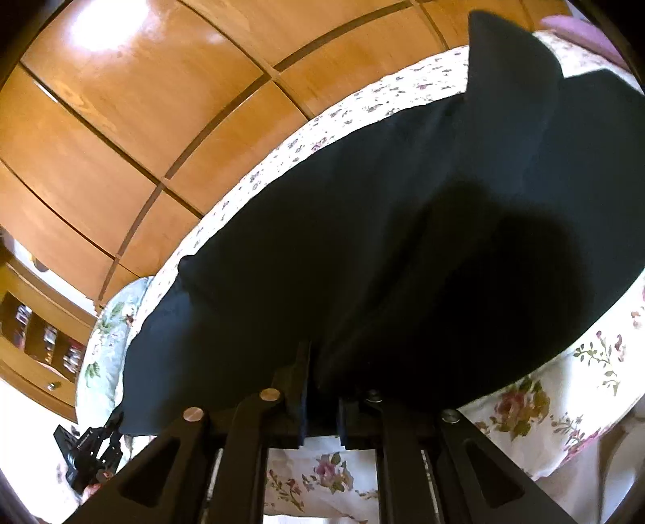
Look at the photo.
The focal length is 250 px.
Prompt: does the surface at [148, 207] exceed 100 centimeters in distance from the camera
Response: no

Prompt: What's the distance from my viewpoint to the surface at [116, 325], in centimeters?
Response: 55.3 centimeters

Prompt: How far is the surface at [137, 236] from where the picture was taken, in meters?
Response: 0.594 meters

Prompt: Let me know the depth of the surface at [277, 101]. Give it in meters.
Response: 0.411 meters

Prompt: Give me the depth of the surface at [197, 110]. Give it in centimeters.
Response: 39.2 centimeters

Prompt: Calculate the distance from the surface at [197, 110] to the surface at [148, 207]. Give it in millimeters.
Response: 302 millimeters

